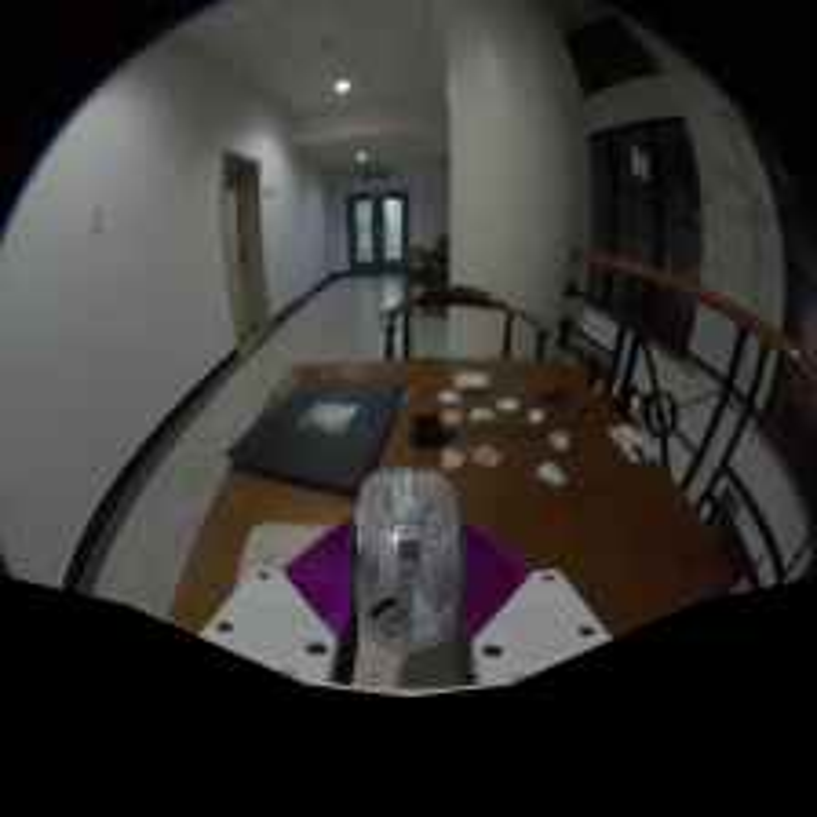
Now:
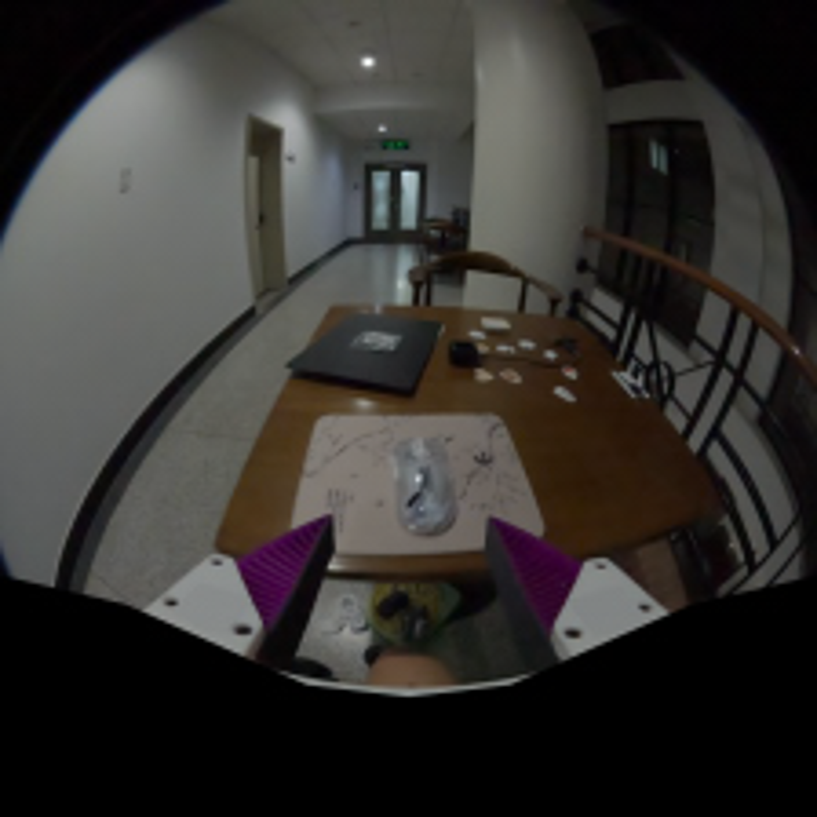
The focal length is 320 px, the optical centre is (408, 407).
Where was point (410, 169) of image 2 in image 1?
[392, 198]
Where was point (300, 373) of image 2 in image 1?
[239, 465]
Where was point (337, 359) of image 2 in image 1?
[280, 445]
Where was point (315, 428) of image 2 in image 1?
[248, 541]
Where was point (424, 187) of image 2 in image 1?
[408, 216]
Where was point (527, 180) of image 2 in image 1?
[506, 202]
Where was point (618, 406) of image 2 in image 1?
[616, 480]
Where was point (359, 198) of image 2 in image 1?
[343, 230]
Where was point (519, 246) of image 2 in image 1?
[502, 275]
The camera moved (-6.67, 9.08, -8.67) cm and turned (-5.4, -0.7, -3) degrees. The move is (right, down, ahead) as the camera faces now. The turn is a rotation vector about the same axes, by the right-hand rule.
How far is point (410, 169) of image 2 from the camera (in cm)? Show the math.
Same point in image 1: (392, 198)
Lens distortion: too large to triangulate
Depth ≈ 539.5 cm
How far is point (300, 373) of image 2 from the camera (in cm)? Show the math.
Same point in image 1: (239, 465)
Lens distortion: too large to triangulate
Depth ≈ 53.8 cm
